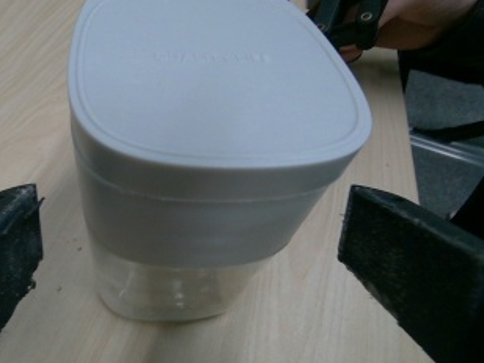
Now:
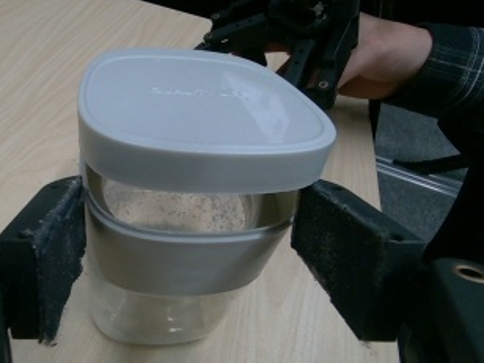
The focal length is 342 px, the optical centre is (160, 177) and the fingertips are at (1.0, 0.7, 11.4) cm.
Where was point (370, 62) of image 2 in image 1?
out of view
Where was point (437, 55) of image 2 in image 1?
out of view
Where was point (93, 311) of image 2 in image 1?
[99, 286]
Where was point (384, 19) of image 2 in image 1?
out of view
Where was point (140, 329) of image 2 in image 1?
[151, 305]
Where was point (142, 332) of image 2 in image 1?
[153, 308]
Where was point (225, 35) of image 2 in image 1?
out of view
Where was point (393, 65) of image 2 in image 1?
[441, 1]
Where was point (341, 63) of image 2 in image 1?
out of view
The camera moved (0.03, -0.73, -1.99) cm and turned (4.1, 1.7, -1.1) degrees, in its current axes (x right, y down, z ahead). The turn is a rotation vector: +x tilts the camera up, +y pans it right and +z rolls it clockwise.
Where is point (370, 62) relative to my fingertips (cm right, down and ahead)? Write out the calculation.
Same point in image 1: out of view, so can't triangulate
Estimated depth ≈ 24.9 cm
Right of the camera ≈ 15.4 cm
Down from the camera ≈ -8.5 cm
From the fingertips = (right, down, depth) − fingertips = (15.4, -8.5, 24.9) − (1.0, 0.7, 11.4) = (14.4, -9.2, 13.5) cm
Between the fingers? no
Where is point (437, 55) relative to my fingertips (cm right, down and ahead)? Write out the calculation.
Same point in image 1: out of view, so can't triangulate
Estimated depth ≈ 25.8 cm
Right of the camera ≈ 21.1 cm
Down from the camera ≈ -9.3 cm
From the fingertips = (right, down, depth) − fingertips = (21.1, -9.3, 25.8) − (1.0, 0.7, 11.4) = (20.1, -10.0, 14.4) cm
Between the fingers? no
